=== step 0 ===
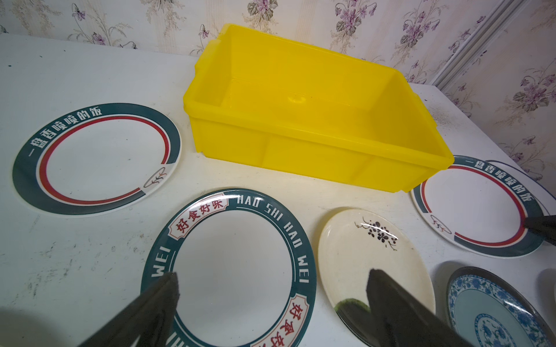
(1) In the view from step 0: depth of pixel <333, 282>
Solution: From where the picture was taken, pixel <333, 282> is about 0.235m away.
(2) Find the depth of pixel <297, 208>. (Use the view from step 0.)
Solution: Pixel <297, 208> is at a depth of 0.287m.
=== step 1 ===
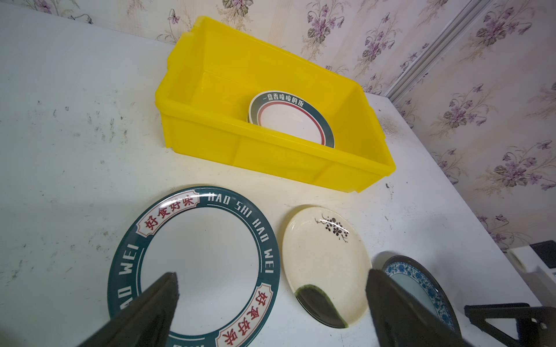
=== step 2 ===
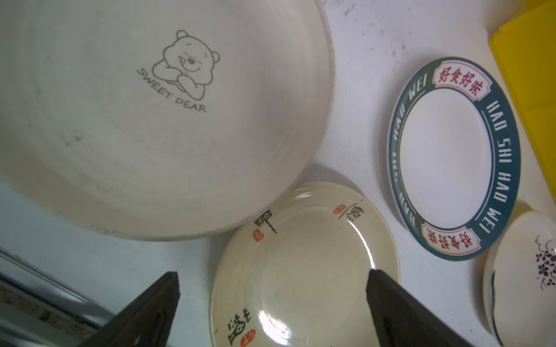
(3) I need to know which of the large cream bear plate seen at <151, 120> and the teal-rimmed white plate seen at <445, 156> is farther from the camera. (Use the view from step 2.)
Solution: Comparing the large cream bear plate seen at <151, 120> with the teal-rimmed white plate seen at <445, 156>, the object at greater depth is the teal-rimmed white plate.
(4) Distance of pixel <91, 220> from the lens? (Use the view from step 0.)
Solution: The scene depth at pixel <91, 220> is 0.223m.
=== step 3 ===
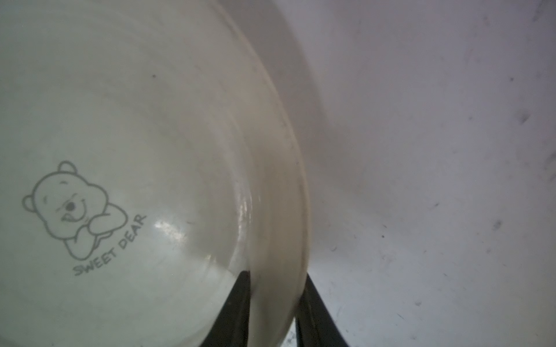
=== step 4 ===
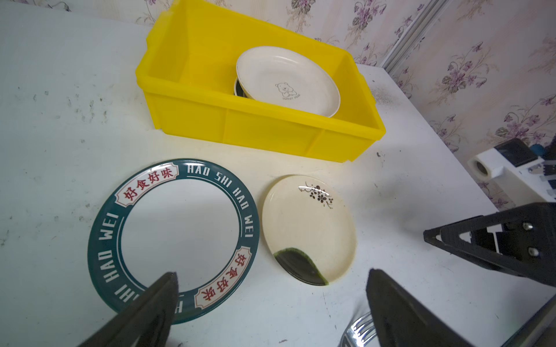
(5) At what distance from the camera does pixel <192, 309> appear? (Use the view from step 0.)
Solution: The distance between the camera and pixel <192, 309> comes out to 0.192m.
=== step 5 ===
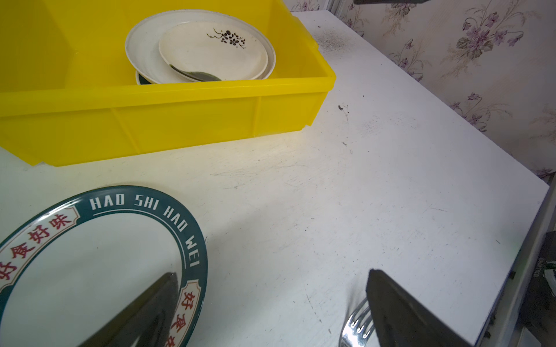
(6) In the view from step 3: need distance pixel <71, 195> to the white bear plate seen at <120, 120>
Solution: The direct distance between pixel <71, 195> and the white bear plate seen at <120, 120> works out to 0.040m.
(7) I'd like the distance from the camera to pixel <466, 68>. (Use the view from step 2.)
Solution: As far as I can tell, pixel <466, 68> is 0.191m from the camera.
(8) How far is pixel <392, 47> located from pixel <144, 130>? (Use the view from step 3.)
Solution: Measured in 3D, the distance from pixel <392, 47> to pixel <144, 130> is 0.113m.
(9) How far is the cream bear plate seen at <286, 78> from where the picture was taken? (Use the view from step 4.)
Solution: The cream bear plate seen at <286, 78> sits 0.398m from the camera.
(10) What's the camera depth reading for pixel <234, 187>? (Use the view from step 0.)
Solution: From the lens, pixel <234, 187> is about 0.285m away.
